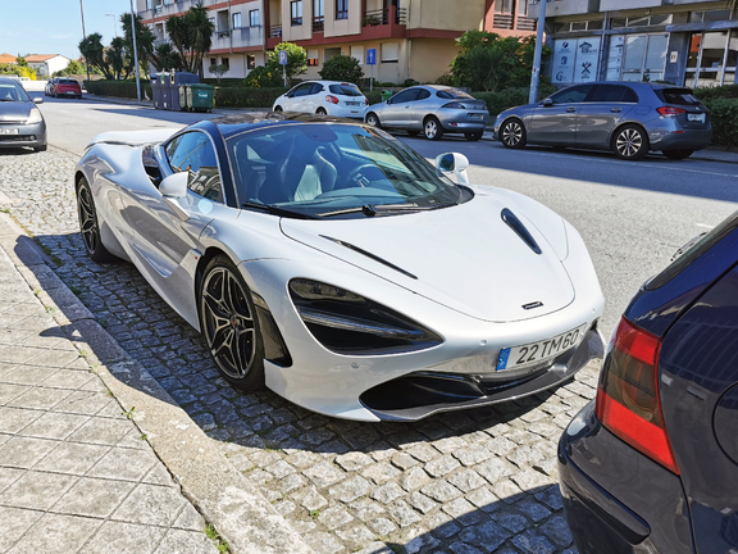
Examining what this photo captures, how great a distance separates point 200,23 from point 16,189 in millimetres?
44734

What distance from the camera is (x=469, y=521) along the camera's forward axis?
247cm

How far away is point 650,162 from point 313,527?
1248 centimetres

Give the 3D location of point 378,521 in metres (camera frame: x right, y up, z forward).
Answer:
(0.04, -0.90, 2.46)

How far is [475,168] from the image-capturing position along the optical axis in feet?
37.1

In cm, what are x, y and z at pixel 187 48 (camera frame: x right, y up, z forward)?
(-1383, 1744, 5052)

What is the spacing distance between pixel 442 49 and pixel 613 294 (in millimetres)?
34967

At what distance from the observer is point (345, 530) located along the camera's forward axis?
2.41 metres

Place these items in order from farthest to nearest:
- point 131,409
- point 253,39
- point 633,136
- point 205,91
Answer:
point 253,39 → point 205,91 → point 633,136 → point 131,409

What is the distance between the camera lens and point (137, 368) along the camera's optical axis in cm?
349

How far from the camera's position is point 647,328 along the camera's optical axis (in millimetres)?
1535

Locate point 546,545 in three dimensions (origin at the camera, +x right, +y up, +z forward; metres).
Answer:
(0.62, -0.94, 2.34)

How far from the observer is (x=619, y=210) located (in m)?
7.83

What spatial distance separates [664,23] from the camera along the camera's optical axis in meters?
24.9

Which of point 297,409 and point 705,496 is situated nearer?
point 705,496

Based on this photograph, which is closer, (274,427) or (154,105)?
(274,427)

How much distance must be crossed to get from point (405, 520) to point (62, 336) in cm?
244

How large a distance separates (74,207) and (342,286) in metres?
6.21

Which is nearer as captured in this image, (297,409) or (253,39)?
(297,409)

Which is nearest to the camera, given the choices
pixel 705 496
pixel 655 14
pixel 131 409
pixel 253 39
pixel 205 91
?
pixel 705 496

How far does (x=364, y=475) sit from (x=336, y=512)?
26 cm

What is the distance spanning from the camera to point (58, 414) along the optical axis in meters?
3.02

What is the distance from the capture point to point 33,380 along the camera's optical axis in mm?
3349
